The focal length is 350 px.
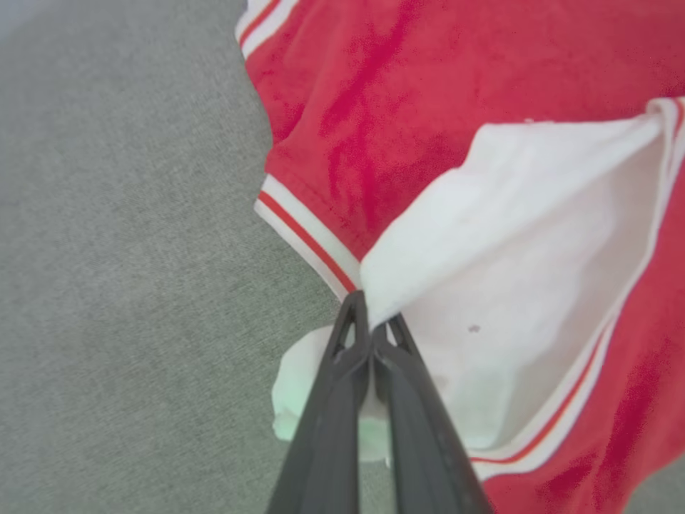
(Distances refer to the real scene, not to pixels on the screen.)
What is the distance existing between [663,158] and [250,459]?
8.95 inches

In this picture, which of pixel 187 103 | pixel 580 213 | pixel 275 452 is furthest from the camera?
pixel 187 103

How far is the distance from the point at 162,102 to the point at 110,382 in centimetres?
16.6

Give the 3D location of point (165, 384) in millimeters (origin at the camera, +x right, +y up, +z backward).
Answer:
(-92, -67, -194)

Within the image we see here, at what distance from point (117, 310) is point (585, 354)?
23.6 centimetres

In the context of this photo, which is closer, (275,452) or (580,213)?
(580,213)

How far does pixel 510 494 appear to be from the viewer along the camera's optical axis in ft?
0.443

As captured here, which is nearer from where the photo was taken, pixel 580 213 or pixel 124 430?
pixel 580 213

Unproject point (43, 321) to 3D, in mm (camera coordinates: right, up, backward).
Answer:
(-184, -40, -230)

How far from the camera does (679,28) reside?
136mm

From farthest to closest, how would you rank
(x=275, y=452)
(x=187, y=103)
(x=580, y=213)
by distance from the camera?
(x=187, y=103)
(x=275, y=452)
(x=580, y=213)

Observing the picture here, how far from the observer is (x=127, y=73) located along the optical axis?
0.235 meters

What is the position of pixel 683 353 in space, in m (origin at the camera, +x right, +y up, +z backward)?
(0.137, -0.039, -0.127)

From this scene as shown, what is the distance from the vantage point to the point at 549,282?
0.142 m

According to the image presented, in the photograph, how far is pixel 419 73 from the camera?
0.530 ft

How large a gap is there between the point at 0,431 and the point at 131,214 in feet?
0.551

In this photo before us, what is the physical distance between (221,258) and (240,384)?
64 mm

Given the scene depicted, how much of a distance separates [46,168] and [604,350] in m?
0.338

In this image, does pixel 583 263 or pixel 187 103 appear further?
pixel 187 103

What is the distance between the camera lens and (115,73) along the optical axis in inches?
9.38

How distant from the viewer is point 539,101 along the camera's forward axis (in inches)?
5.86

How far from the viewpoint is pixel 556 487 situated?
133 millimetres

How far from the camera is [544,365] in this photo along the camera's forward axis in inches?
5.41
